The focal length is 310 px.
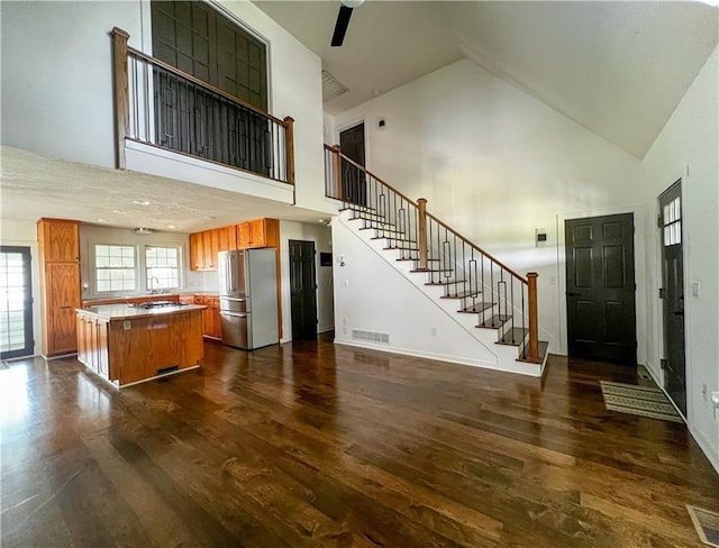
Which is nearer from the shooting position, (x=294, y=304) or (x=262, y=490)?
(x=262, y=490)

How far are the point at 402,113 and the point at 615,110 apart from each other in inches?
153

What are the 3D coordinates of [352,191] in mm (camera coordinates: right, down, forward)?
(-165, -1861, 6926)

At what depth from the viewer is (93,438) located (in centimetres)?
265

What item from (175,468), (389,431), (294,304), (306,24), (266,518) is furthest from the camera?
(294,304)

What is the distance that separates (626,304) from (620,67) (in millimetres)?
3051

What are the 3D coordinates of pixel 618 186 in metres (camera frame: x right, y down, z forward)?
(3.60, -1.21, 4.27)

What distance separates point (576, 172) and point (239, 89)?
5.28 metres

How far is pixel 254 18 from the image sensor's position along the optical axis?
4.65 meters

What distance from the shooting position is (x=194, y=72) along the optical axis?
14.2ft

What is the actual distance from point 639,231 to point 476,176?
94.9 inches

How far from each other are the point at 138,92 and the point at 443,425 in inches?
181

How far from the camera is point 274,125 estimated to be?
4.76 metres

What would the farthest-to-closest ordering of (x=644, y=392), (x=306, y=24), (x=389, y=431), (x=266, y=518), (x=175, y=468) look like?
(x=306, y=24) > (x=644, y=392) > (x=389, y=431) > (x=175, y=468) > (x=266, y=518)

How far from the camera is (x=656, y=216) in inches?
137

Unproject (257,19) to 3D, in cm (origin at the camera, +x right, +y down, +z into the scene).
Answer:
(-155, -388, 468)

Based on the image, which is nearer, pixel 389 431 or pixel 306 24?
pixel 389 431

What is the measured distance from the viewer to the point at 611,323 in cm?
432

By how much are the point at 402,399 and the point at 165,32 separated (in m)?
5.44

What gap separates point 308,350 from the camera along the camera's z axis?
17.6 ft

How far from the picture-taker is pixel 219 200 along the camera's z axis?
4.27 metres

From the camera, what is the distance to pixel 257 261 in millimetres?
5629

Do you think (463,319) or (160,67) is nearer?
(160,67)
